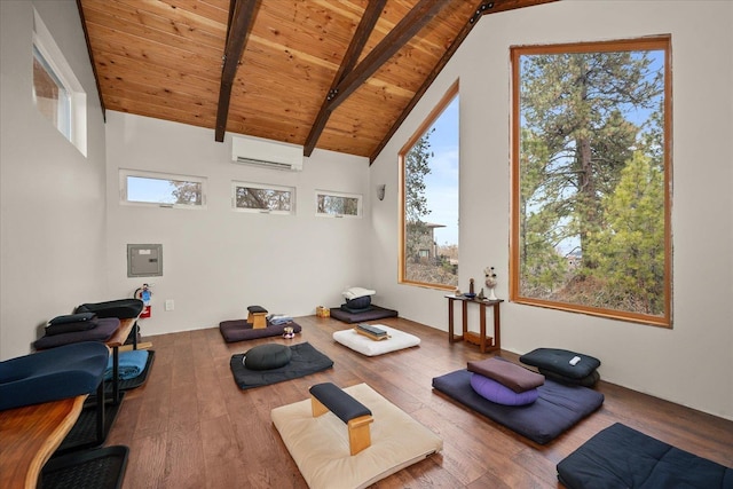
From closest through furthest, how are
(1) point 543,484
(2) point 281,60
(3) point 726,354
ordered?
1. (1) point 543,484
2. (3) point 726,354
3. (2) point 281,60

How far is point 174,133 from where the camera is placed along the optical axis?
416cm

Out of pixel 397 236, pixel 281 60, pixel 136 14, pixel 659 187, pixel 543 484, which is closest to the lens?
pixel 543 484

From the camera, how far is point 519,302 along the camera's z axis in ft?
10.7

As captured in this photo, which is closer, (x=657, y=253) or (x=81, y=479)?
(x=81, y=479)

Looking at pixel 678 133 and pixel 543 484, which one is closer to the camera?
pixel 543 484

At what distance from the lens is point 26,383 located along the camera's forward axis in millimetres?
1071

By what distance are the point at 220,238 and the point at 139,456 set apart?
10.2 feet

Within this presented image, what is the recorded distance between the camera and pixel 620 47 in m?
2.70

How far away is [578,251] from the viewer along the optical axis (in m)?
2.95

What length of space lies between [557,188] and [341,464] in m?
3.07

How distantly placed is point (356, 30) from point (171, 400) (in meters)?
4.15

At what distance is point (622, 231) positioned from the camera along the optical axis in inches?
105

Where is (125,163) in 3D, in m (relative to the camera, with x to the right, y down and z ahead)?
(-3.03, -1.02, 3.88)

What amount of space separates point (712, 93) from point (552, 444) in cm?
260

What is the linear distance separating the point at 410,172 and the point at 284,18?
2.63m

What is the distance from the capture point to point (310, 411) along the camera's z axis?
2.04 meters

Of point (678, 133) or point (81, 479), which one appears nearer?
point (81, 479)

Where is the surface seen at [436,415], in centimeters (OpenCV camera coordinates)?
(48, 117, 212)

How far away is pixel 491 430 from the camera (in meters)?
1.94

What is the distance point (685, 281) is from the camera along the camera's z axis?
7.38 feet

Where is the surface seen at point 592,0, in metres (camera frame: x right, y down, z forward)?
(2.01, -2.17, 2.75)

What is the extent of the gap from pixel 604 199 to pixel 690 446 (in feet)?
6.17
